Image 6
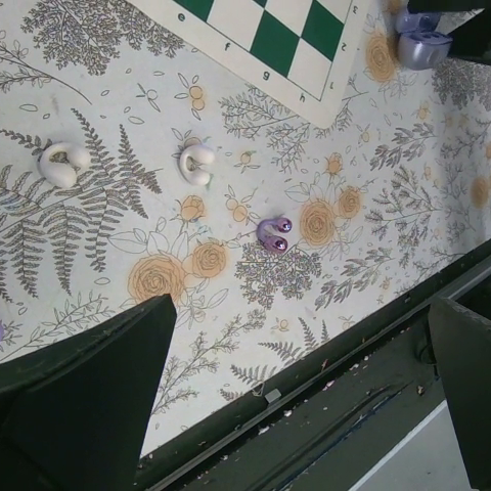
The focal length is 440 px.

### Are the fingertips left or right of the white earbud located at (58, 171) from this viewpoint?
right

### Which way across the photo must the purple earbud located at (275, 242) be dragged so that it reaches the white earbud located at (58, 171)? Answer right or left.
left

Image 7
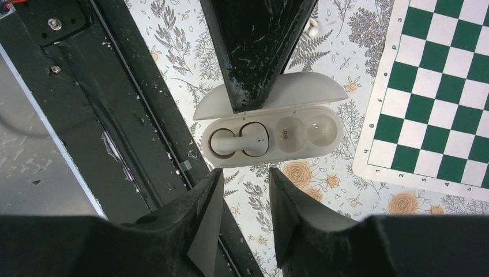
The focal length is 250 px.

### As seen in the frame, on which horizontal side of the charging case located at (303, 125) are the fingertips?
left

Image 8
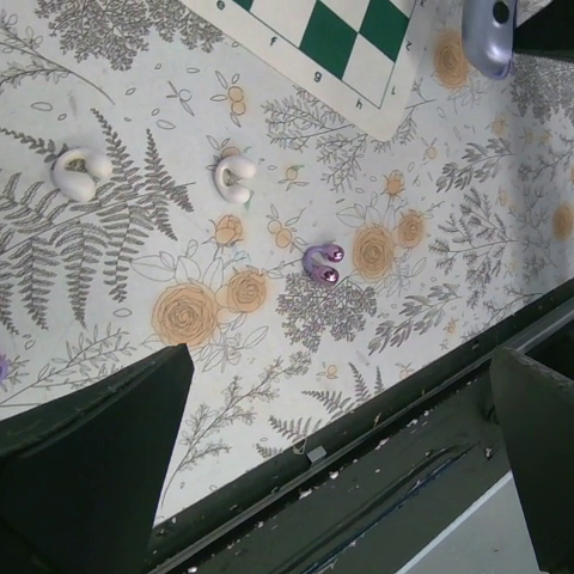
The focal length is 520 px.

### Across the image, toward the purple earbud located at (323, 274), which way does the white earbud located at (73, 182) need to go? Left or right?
right

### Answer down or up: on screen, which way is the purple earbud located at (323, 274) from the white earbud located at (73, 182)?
down

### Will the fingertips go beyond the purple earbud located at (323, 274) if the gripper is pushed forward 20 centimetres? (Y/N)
Y

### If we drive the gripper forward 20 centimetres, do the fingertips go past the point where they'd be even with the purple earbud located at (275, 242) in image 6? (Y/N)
Y

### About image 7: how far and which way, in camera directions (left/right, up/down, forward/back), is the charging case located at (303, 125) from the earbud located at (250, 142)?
right 2.4 centimetres, up 0.8 centimetres, forward 0.4 centimetres

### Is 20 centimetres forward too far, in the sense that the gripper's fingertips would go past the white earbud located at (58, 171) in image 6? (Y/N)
Y

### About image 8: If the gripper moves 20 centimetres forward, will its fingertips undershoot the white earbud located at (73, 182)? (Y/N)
N

